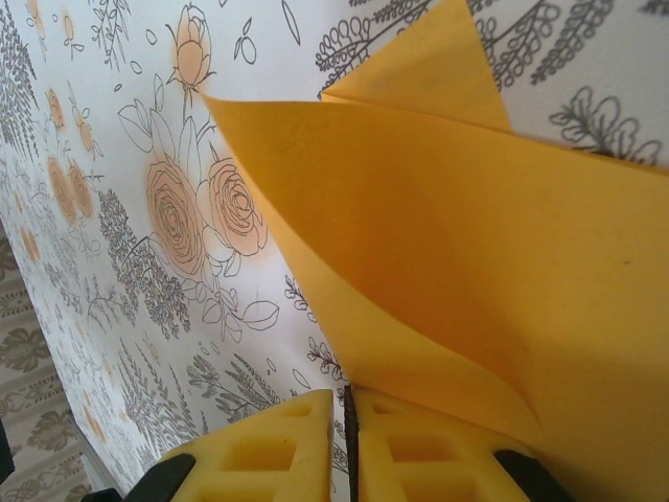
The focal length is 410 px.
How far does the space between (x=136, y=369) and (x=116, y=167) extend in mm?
129

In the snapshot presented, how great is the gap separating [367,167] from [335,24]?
0.082 feet

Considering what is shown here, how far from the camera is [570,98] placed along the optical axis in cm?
4.8

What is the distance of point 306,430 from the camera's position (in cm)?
6.9

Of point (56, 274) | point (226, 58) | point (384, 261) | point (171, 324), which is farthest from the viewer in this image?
point (56, 274)

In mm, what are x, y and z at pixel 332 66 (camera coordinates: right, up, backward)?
(-1, 32, -71)

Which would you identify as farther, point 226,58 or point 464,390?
point 226,58

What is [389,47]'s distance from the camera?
6.2cm

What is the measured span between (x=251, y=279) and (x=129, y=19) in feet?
0.28

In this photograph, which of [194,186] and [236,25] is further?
[194,186]

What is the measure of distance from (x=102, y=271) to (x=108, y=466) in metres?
0.37

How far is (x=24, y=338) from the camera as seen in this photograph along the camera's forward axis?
59.7 cm

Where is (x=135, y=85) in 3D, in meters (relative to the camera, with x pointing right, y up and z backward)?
(-0.064, 0.052, -0.128)

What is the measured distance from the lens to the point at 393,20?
60 millimetres

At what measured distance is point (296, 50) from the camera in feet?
0.25

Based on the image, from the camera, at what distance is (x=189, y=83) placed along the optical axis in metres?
0.10

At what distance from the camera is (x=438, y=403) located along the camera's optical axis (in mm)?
74

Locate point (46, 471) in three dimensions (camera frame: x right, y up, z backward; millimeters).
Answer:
(-454, -344, -630)

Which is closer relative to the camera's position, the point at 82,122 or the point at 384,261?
the point at 384,261

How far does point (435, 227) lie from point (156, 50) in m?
0.10

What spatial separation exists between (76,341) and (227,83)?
0.36 meters

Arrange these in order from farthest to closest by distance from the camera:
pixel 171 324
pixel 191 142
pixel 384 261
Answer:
pixel 171 324 > pixel 191 142 > pixel 384 261

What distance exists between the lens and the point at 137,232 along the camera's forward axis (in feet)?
0.54
